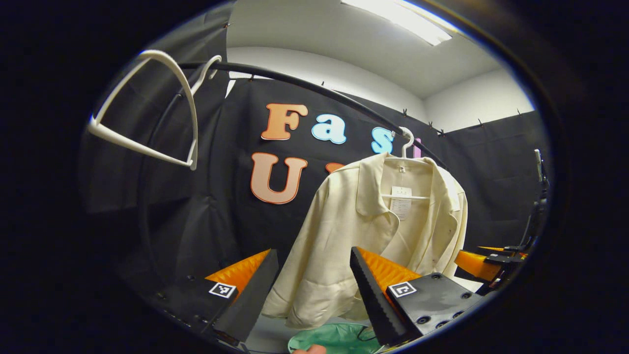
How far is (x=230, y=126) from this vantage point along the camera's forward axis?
854 mm

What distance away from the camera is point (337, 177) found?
33.3 centimetres

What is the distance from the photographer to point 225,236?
802mm

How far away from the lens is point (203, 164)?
2.482ft

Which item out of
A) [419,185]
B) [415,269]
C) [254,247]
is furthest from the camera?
[254,247]

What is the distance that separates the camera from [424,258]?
23.9 cm

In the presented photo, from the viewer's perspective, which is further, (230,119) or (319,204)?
(230,119)

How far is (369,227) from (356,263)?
20.0 cm

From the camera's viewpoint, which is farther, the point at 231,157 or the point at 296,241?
the point at 231,157

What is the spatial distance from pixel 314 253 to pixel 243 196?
71.5cm

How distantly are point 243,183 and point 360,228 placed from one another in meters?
0.762

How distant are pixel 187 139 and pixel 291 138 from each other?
604mm

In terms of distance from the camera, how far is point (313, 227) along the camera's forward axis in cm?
31.5

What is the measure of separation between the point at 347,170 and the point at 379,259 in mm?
249

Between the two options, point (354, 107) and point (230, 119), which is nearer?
point (354, 107)

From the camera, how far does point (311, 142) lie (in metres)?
0.917

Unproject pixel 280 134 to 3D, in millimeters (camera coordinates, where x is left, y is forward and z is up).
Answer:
(207, 900, 302)

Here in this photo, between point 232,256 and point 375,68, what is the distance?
2573 millimetres

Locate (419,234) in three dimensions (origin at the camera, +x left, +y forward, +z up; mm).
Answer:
(-244, 284, -146)

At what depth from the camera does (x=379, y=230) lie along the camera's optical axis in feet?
0.945

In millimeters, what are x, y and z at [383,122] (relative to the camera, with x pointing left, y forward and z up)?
(-147, 295, 139)

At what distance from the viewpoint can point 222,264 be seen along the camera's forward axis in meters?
0.765

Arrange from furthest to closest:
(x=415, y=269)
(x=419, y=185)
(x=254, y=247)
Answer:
(x=254, y=247) > (x=419, y=185) > (x=415, y=269)
